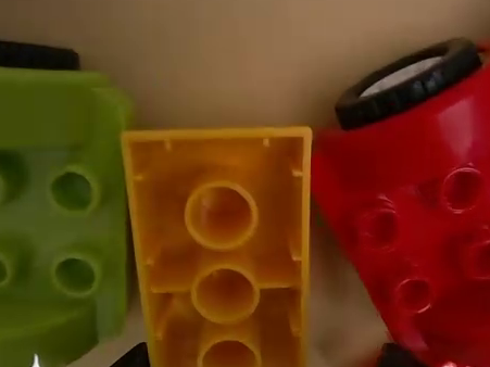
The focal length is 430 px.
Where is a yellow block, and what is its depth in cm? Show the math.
Location: (226, 329)
Edges: (139, 281), (309, 277)
Span in pixels = sqrt((309 - 139)^2 + (281 - 277)^2) = 170 px
Real span: about 3.3 cm
Distance from the camera = focal length * real span / span in pixels = 430 * 3.3 / 170 = 8.3 cm
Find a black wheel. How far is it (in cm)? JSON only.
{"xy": [409, 85], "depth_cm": 7.3}
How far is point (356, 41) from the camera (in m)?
0.09
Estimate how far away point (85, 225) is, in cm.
7.8
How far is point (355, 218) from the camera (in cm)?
8.4
